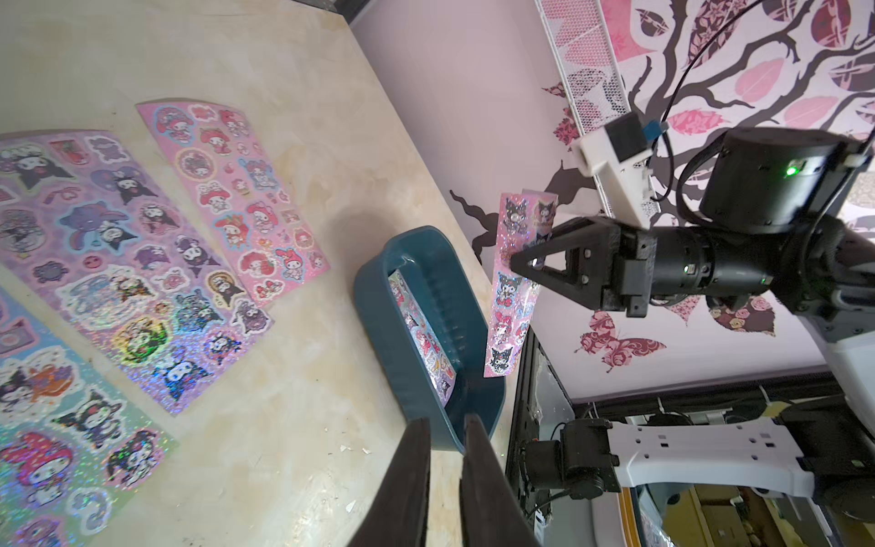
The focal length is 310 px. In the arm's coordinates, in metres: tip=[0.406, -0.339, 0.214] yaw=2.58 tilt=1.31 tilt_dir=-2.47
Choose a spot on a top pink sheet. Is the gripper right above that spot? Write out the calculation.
Top pink sheet: at (205, 135)
Spot straight below the gripper: (195, 480)
Error right in the image ≈ -0.100 m (measured in the arm's xy plane; from this camera angle, the point appears right of the landing spot)
Error up in the image ≈ 0.224 m
Image right, in the arm's axes = (cos(yaw), sin(yaw)) = (cos(2.58), sin(2.58)) = (-0.846, 0.533)
Image up, in the arm's axes = (-sin(yaw), cos(yaw)) = (-0.533, -0.846)
Move = error right · image right + error up · image up = -0.100 · (-0.846, 0.533) + 0.224 · (-0.533, -0.846) = (-0.035, -0.243) m
New position = tip + move = (0.406, -0.339) + (-0.035, -0.243) = (0.371, -0.582) m
Length of the move = √((-0.035)² + (-0.243)²) = 0.246 m
Lined up (within 0.02 m)? 0.246 ≥ 0.02, so no
